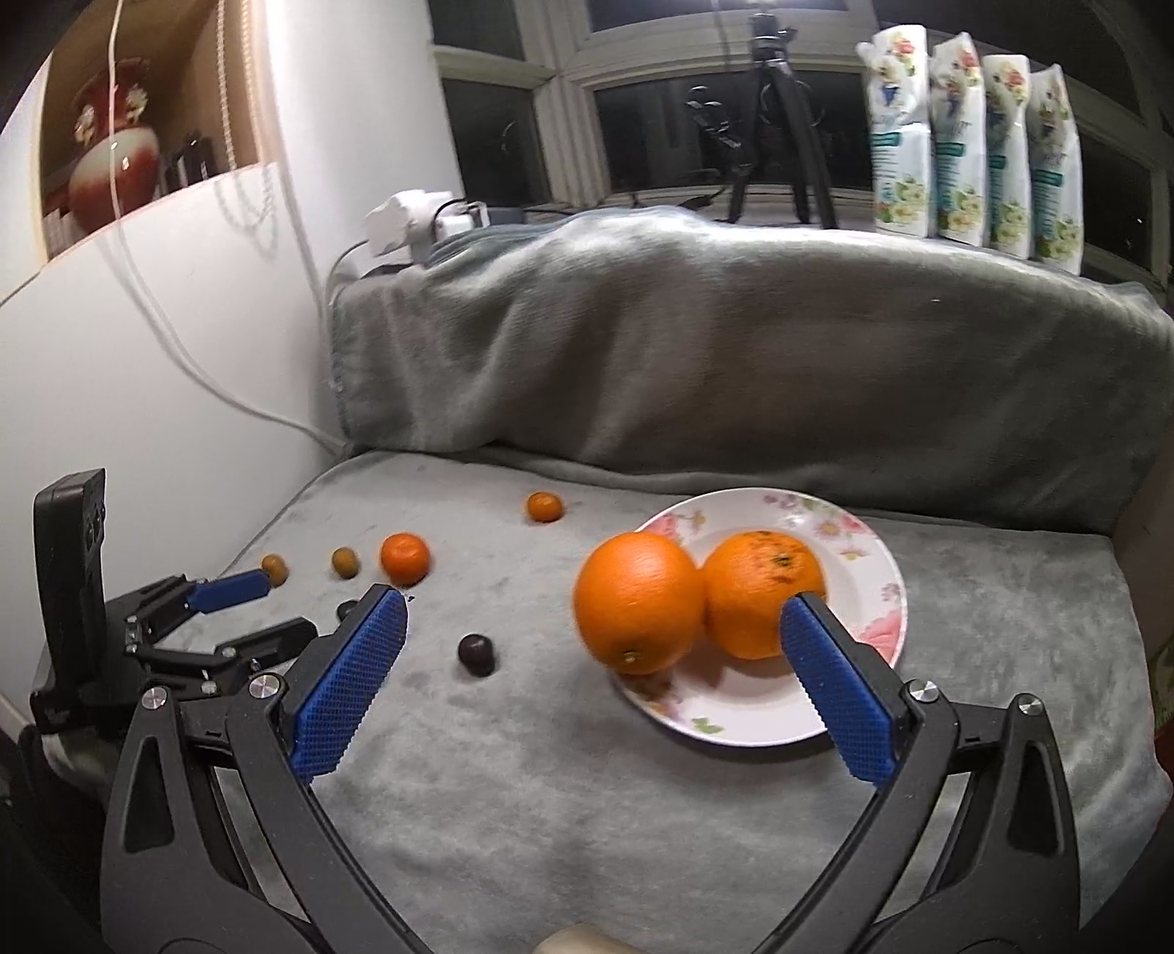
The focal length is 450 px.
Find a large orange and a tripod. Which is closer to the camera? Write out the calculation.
Large orange: pixel (637, 591), depth ≈ 18.6 cm
Tripod: pixel (792, 100), depth ≈ 24.0 cm
Comparison: 18.6 < 24.0
Closer: large orange
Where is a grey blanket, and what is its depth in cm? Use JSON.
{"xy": [654, 349], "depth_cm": 30.7}
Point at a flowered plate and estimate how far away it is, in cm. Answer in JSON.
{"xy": [715, 697], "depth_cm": 20.6}
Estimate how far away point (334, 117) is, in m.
0.38
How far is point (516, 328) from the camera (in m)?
0.33
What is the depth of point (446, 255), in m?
0.34
